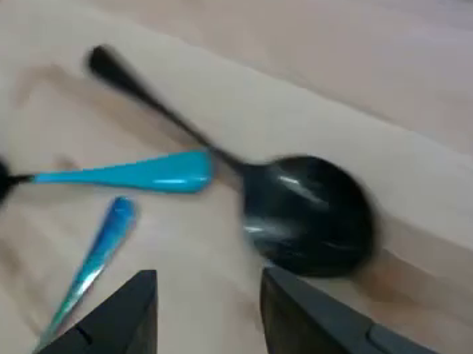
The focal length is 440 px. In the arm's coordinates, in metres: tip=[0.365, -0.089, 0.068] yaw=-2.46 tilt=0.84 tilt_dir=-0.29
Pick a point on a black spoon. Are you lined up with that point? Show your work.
Black spoon: at (305, 215)
Spot straight below the gripper: (306, 315)
Error right in the image: about 0.007 m
Error up in the image: about 0.034 m
Image right, in the arm's axes = (cos(yaw), sin(yaw)) = (cos(-2.46), sin(-2.46)) = (-0.777, -0.630)
Image up, in the arm's axes = (-sin(yaw), cos(yaw)) = (0.630, -0.777)
Move = error right * image right + error up * image up = 0.007 * (-0.777, -0.630) + 0.034 * (0.630, -0.777) = (0.016, -0.031) m
Goal = tip + move = (0.365, -0.089) + (0.016, -0.031) = (0.381, -0.120) m
Distance to move = sqrt(0.016^2 + (-0.031)^2) = 0.035 m
Lined up (within 0.02 m)? 0.035 >= 0.02, so no
